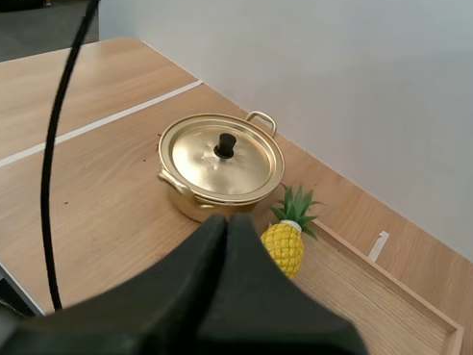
Any idea how wide the lid at (219,155) is?
My estimate is 6.5 inches.
What is the true 3D distance from the lid at (219,155) to the toy pineapple at (282,240)?
Straight line: 5.5 inches.
Quick one: depth of the lid at (219,155)?
The camera is 19.4 inches from the lid at (219,155).
Guess how far the toy pineapple at (282,240) is from the lens.
I'd say 16.7 inches.
